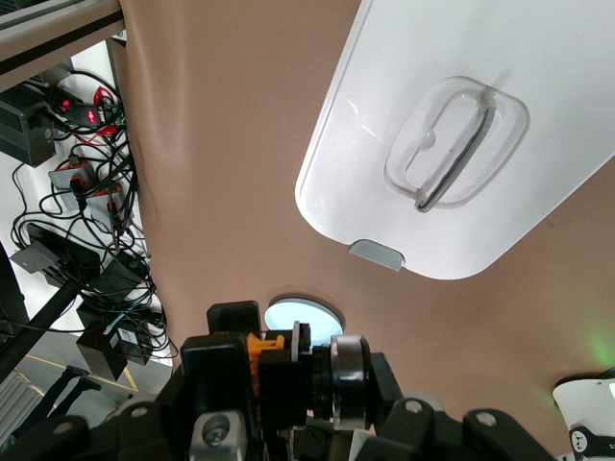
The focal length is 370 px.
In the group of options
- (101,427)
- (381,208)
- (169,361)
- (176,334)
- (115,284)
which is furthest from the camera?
(169,361)

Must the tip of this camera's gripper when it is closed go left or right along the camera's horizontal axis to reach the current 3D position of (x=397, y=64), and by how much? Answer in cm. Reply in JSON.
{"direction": "right", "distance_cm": 7.9}

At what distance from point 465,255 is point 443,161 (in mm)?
121

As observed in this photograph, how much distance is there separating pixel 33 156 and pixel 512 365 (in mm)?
995

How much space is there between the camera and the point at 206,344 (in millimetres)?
123

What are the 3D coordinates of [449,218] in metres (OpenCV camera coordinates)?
(0.141, -0.014, 0.375)

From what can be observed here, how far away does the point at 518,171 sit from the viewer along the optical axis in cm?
32.6

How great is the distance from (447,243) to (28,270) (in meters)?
0.994

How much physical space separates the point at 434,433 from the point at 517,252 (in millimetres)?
556

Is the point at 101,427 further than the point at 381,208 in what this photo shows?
No

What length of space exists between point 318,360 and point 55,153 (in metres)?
0.725

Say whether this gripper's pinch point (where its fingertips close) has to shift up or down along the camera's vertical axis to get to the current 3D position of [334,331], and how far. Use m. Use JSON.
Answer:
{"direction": "down", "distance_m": 0.163}

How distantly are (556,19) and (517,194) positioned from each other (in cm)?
14.6

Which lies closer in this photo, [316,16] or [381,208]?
[381,208]

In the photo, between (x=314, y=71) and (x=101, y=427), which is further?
(x=314, y=71)

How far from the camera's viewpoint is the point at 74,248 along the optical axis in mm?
890

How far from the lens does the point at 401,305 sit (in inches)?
28.86

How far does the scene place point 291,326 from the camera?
863mm

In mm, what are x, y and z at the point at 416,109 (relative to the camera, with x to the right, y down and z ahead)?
(90, -102, 311)

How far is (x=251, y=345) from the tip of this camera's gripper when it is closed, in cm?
2.8

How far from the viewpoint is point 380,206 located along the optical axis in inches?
15.19

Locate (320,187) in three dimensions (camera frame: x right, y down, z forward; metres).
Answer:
(0.011, -0.046, 0.388)

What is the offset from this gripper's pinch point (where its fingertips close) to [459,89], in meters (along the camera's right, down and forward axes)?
(0.129, -0.172, 0.128)

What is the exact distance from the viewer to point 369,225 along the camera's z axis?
0.405 meters

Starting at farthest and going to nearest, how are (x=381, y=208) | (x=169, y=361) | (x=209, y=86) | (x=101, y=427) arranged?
(x=169, y=361) > (x=209, y=86) > (x=381, y=208) > (x=101, y=427)

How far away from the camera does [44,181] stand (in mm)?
739

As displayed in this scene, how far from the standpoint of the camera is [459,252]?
401mm
